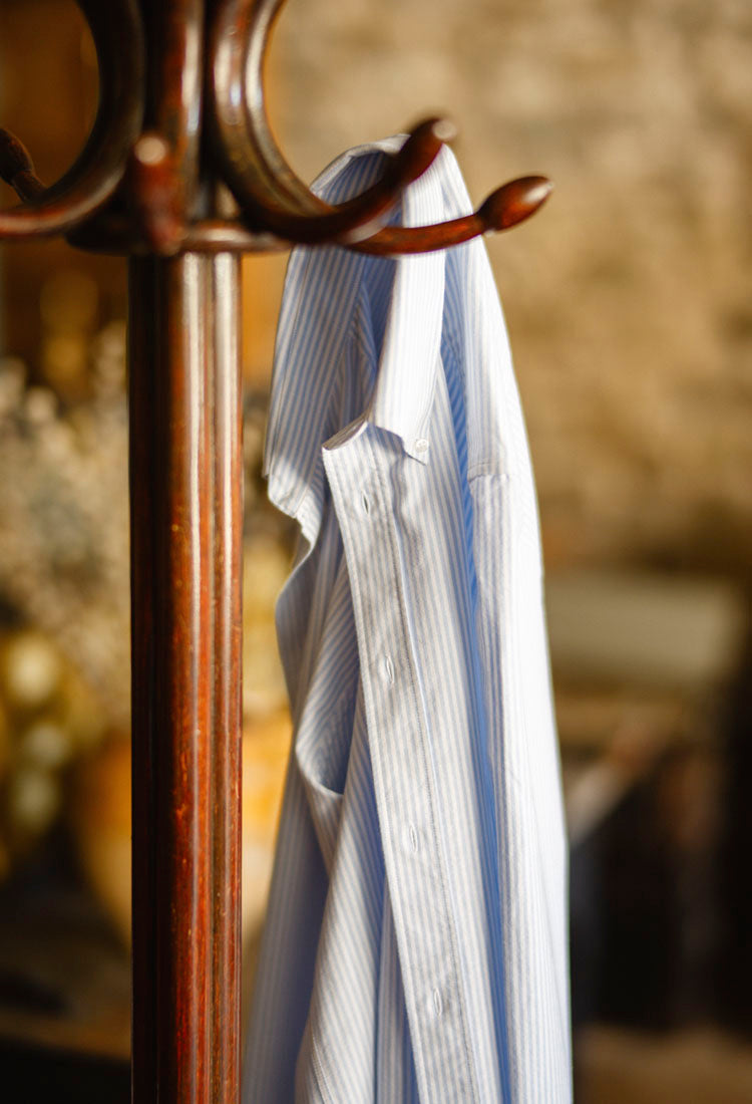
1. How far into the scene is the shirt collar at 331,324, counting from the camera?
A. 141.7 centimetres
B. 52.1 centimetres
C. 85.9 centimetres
C.
